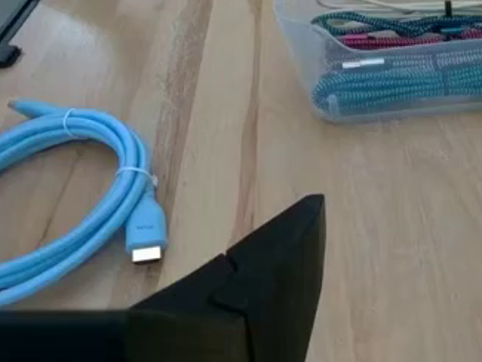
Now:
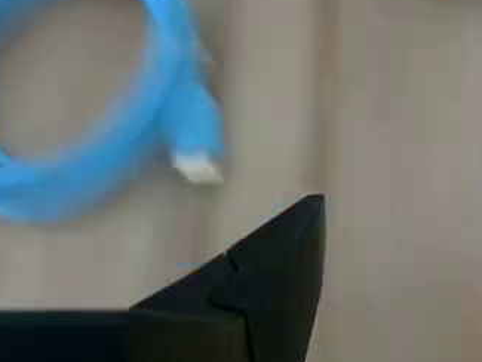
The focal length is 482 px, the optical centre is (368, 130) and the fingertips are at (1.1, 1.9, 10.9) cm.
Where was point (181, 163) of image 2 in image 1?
[134, 252]
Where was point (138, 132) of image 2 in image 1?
[101, 233]
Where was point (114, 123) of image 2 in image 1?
[81, 224]
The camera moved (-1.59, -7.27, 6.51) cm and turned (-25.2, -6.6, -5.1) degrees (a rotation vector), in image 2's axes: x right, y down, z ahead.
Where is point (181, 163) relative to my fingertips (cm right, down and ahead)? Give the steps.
In image 1: (134, 252)
Lens distortion: small
Without the rotation = (134, 252) rotated by (25.2, 6.6, 5.1) degrees = (200, 18)
Disparity in y = 18 - 163 = -145 px
Pixels from centre = 18 - 130 = -112 px
Depth = (focal length * move down - pixels from centre * move ahead) / disparity = (482 * (-7.27) - (-112) * 6.51) / (-145) = (-3504.14 - (-729.12)) / (-145) = -2775.02 / (-145) = 19.1 cm
Right of the camera = (x - centre x) * depth / focal length = (181 - 368) * 19.1 / 482 = -7.4 cm
Down from the camera = (y - centre y) * depth / focal length = (163 - 130) * 19.1 / 482 = 1.3 cm
From the fingertips = (right, down, depth) - fingertips = (-7.4, 1.3, 19.1) - (1.1, 1.9, 10.9) = (-8.5, -0.6, 8.2) cm
Between the fingers? no
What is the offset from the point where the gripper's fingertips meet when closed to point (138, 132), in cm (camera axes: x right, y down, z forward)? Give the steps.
In image 1: (101, 233)
Lens distortion: small
Without the rotation = (101, 233) rotated by (25.2, 6.6, 5.1) degrees = (169, -3)
Disparity in y = -3 - 132 = -135 px
Pixels from centre = -3 - 130 = -133 px
Depth = (focal length * move down - pixels from centre * move ahead) / disparity = (482 * (-7.27) - (-133) * 6.51) / (-135) = (-3504.14 - (-865.83)) / (-135) = -2638.31 / (-135) = 19.5 cm
Right of the camera = (x - centre x) * depth / focal length = (138 - 368) * 19.5 / 482 = -9.3 cm
Down from the camera = (y - centre y) * depth / focal length = (132 - 130) * 19.5 / 482 = 0.1 cm
From the fingertips = (right, down, depth) - fingertips = (-9.3, 0.1, 19.5) - (1.1, 1.9, 10.9) = (-10.4, -1.8, 8.6) cm
Between the fingers? no
